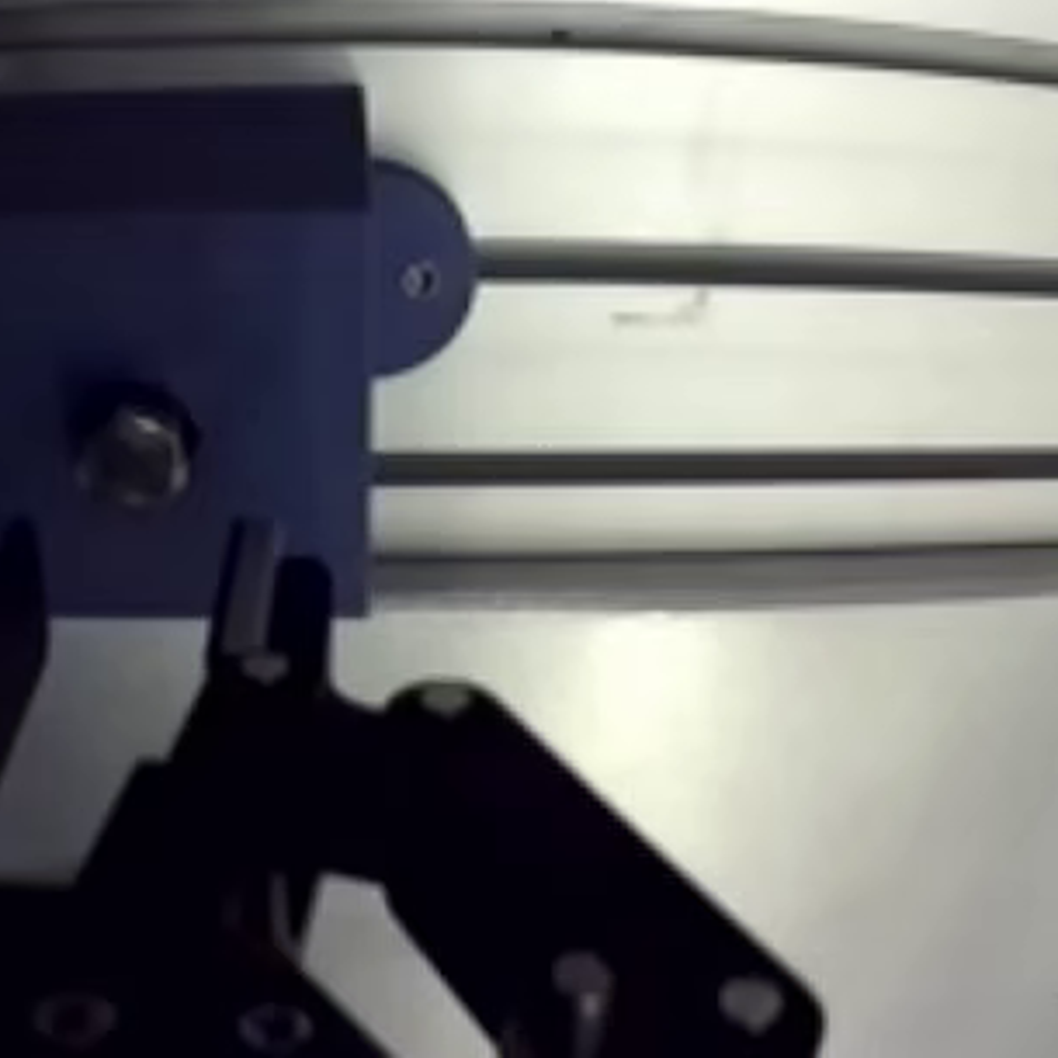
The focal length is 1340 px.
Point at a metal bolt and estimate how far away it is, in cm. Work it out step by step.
Location: (137, 445)
Endpoints: (81, 456), (189, 456)
Size in pixels = 189 - 81 = 108 px
Actual size ~ 1.7 cm
Depth = focal length * actual size / size in pixels = 1340 * 1.7 / 108 = 21.1 cm
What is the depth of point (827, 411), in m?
0.289
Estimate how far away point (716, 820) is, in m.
0.342
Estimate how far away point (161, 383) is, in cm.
20.3
